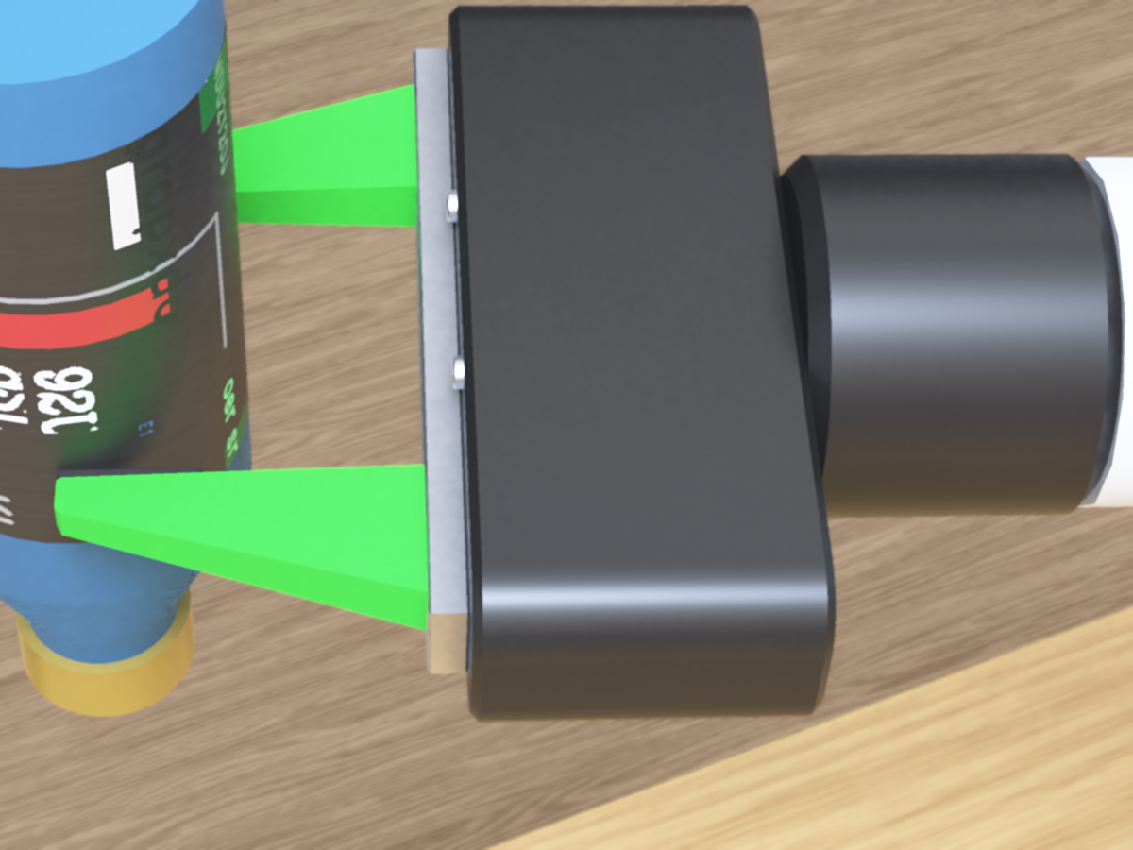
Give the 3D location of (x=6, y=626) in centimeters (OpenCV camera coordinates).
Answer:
(-33.9, 12.2, 174.9)

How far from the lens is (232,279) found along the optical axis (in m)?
0.42

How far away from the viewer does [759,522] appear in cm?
40.8

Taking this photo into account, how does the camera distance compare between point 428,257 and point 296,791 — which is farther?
point 296,791

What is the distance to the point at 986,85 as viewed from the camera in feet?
7.05

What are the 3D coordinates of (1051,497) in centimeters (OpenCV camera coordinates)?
(7.4, 1.1, 44.2)

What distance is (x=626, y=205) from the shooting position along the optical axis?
0.45m

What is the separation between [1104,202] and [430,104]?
0.362ft

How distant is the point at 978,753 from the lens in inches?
31.90

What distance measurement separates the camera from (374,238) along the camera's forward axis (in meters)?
2.00

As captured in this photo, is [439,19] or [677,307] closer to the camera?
[677,307]

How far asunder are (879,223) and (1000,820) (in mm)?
398

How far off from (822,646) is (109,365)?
0.11m

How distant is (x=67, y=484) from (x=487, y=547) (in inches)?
2.60

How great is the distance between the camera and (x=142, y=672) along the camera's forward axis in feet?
1.61

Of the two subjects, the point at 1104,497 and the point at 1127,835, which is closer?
the point at 1104,497

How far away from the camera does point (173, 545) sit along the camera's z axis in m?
0.42
